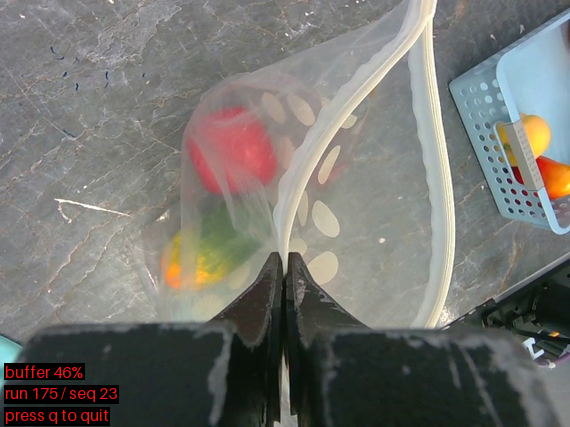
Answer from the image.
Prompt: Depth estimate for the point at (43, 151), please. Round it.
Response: The point at (43, 151) sits about 31 cm away.

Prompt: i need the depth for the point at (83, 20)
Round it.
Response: That's 31 cm.

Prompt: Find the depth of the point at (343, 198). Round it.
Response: Maybe 40 cm.

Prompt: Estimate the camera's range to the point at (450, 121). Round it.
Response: Somewhere near 42 cm.

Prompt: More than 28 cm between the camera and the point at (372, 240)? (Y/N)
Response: Y

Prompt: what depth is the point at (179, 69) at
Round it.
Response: Its depth is about 33 cm.

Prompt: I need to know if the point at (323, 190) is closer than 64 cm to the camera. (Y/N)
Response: Y

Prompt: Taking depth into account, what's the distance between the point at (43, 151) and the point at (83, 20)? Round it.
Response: The distance is about 12 cm.

